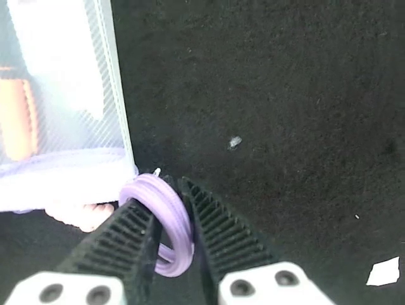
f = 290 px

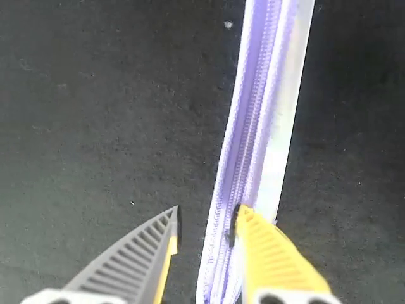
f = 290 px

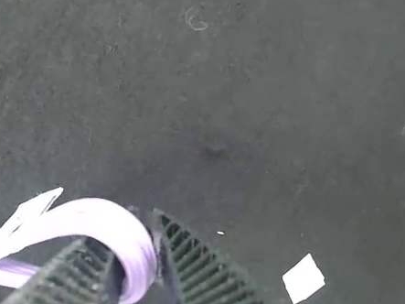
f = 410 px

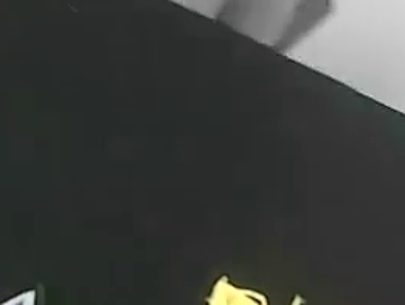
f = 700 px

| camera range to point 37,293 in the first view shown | 2.8 inches. |
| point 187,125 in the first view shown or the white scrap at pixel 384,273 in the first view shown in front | Point 187,125 in the first view shown. |
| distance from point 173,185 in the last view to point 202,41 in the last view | 3.6 inches. |
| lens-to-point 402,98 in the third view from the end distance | 7.9 inches. |
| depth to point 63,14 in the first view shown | 5.7 inches. |
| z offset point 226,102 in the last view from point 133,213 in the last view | 2.4 inches. |
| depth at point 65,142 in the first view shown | 6.4 inches. |
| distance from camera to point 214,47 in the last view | 14.8 inches. |
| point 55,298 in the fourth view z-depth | 10.4 inches. |
